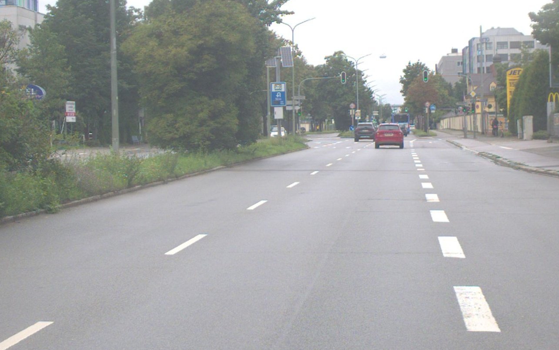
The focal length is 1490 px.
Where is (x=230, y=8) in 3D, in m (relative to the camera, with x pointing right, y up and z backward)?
(-1.72, 5.83, -52.56)

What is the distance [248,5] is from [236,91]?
10.2 ft

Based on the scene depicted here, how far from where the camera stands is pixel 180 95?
5275cm

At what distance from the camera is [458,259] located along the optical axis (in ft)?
54.9

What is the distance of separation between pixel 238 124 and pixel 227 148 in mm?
1406

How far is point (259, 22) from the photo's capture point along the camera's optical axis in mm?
52440

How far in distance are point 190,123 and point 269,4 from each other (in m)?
6.45

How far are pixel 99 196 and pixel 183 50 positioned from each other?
966 inches

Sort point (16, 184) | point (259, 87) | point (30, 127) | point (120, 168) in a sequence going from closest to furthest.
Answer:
point (16, 184) < point (30, 127) < point (120, 168) < point (259, 87)

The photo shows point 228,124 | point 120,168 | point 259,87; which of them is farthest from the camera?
point 259,87

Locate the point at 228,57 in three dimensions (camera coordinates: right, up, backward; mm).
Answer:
(-1802, 4091, -52547)

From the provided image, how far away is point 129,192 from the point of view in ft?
101

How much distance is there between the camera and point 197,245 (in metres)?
18.5

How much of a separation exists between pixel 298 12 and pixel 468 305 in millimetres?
48789

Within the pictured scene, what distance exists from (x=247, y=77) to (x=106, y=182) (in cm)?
2468

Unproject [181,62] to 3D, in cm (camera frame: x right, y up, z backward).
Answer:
(-342, 388, -5178)

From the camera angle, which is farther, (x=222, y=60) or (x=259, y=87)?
(x=259, y=87)

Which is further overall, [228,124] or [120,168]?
[228,124]

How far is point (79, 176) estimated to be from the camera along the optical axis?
86.4ft

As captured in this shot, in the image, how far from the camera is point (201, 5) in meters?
53.9

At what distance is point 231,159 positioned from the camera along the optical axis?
4997 cm

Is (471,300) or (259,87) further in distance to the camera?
(259,87)

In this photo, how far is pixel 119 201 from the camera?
93.9 ft
